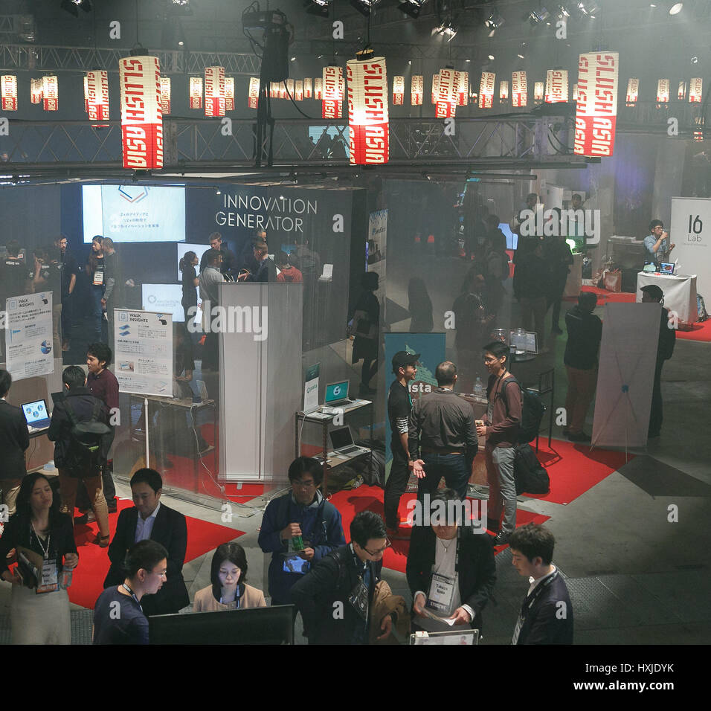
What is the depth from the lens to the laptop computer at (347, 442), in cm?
785.5
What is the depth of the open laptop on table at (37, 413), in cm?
767.2
